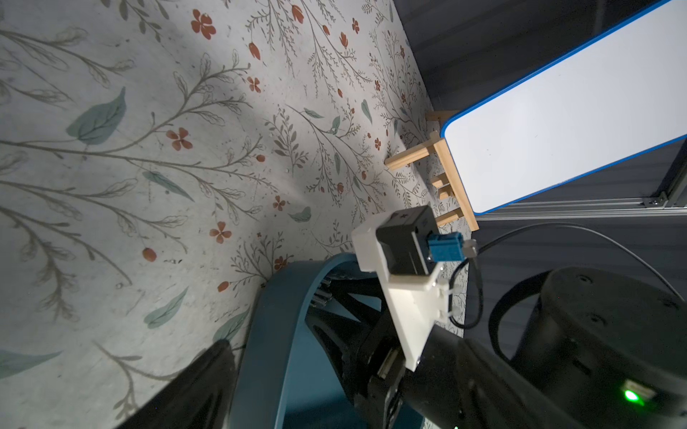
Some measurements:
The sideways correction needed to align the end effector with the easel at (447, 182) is sixteen centimetres to the right.
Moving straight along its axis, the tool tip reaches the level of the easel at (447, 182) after twenty-nine centimetres.
